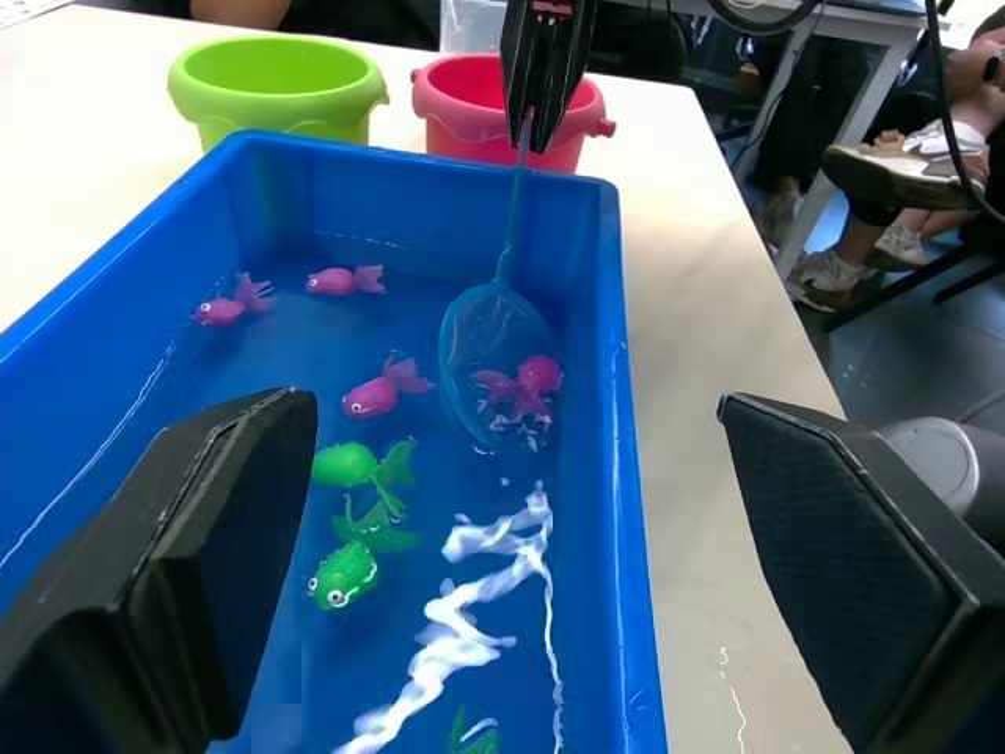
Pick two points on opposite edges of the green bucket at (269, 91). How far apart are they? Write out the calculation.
Real span ≈ 11.0 cm
Edge pixels: (172, 95), (385, 87)
Span in the image = √((385 − 172)² + (95 − 87)²) = 213 px
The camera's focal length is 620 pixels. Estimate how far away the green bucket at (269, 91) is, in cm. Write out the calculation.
Depth = focal length × real span ÷ span in the image = 620 × 11.0 ÷ 213 = 32.0 cm
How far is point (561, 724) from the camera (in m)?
0.175
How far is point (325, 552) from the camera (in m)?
0.205
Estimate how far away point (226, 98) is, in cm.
30.7
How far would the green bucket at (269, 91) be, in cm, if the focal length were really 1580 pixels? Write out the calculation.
Depth = focal length × real span ÷ span in the image = 1580 × 11.0 ÷ 213 = 81.6 cm
